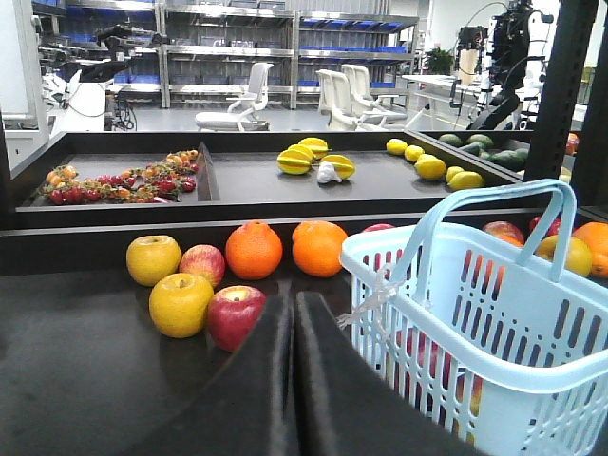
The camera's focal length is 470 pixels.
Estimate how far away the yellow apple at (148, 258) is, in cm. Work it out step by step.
Real size ≈ 8.0 cm
Opposite edges: (129, 271), (176, 242)
Size in the image = √((176 - 129)² + (271 - 242)²) = 55 px
Distance from the camera = focal length × real size / size in the image = 470 × 8.0 / 55 = 68.4 cm
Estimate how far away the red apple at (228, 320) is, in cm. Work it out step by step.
Real size ≈ 7.8 cm
Opposite edges: (217, 344), (246, 286)
Size in the image = √((246 - 217)² + (344 - 286)²) = 65 px
Distance from the camera = focal length × real size / size in the image = 470 × 7.8 / 65 = 56.4 cm
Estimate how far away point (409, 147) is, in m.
1.553
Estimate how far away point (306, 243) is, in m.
0.754
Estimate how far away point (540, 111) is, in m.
0.955
